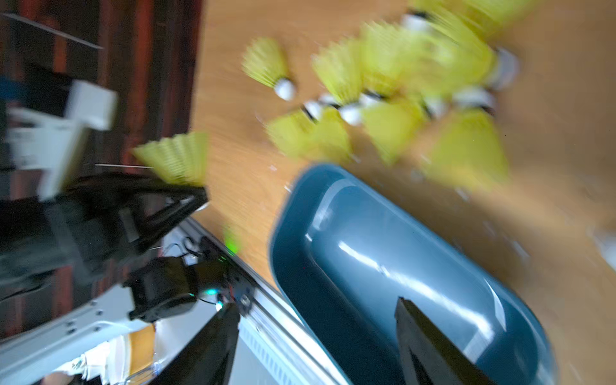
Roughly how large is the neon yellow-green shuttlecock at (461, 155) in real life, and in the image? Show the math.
Actual size ≈ 6.4 cm
Edge pixels: (450, 123), (473, 190)
Size in pixels = √((473 - 450)² + (190 - 123)²) = 71 px
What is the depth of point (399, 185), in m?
0.242
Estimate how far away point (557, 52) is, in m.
0.169
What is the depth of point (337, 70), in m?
0.241
